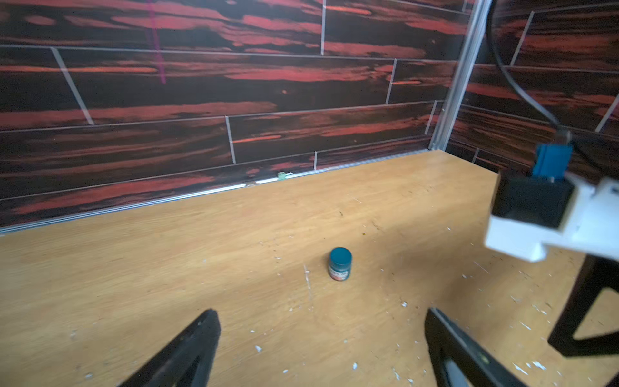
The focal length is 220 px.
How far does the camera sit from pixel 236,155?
51.2cm.
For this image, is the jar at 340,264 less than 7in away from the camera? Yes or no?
No.
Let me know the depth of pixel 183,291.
29.4cm.
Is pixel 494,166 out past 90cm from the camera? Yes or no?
No.
